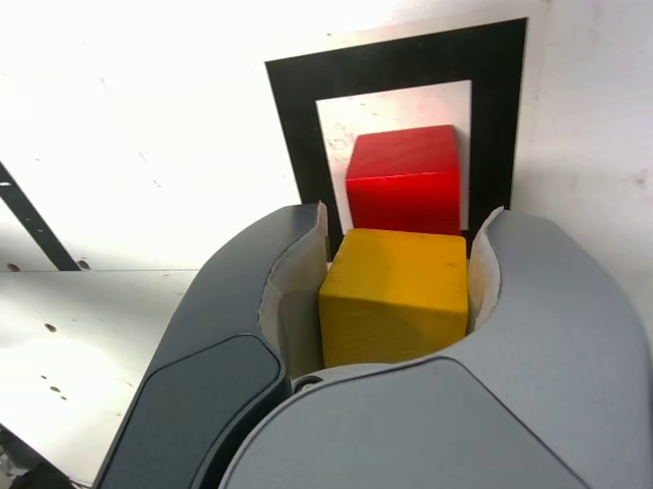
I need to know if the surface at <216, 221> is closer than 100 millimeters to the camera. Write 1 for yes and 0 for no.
0
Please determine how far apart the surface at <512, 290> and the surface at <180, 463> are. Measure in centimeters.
6.5 centimeters
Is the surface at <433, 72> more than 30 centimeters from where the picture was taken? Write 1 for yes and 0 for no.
0
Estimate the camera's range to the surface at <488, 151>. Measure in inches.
6.5 inches
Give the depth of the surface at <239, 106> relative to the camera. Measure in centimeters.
17.5 centimeters
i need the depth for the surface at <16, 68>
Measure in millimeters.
185 millimeters
